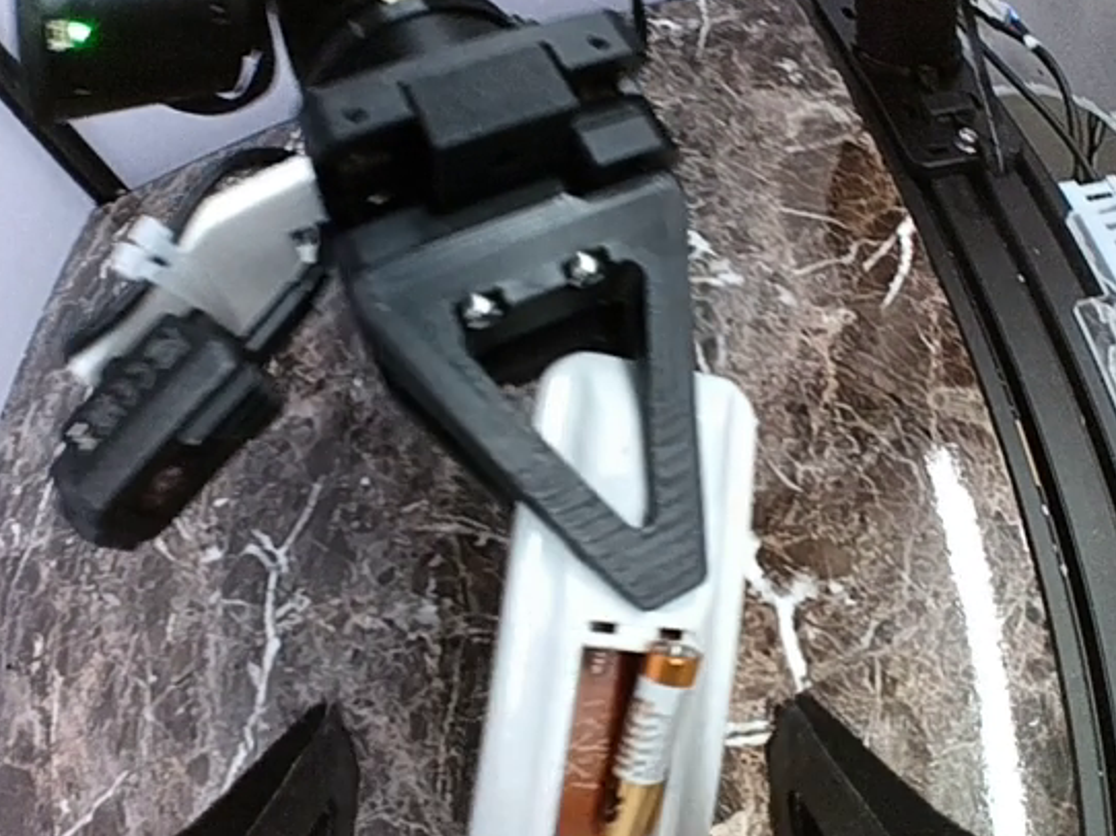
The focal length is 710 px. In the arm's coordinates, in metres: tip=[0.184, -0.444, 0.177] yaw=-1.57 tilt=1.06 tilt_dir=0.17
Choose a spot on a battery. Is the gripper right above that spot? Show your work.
Battery: pixel (672, 664)
Spot straight below the gripper: (615, 750)
Offset right in the image: about 0.013 m
Offset up in the image: about 0.015 m
Image right, in the arm's axes = (cos(yaw), sin(yaw)) = (cos(-1.57), sin(-1.57)) = (0.001, -1.000)
Image up, in the arm's axes = (-sin(yaw), cos(yaw)) = (1.000, 0.001)
Move = offset right * image right + offset up * image up = 0.013 * (0.001, -1.000) + 0.015 * (1.000, 0.001) = (0.015, -0.013) m
New position = tip + move = (0.184, -0.444) + (0.015, -0.013) = (0.199, -0.457) m
Distance to move = sqrt(0.015^2 + (-0.013)^2) = 0.01985 m
Lined up (within 0.02 m)? 0.01985 < 0.02, so yes
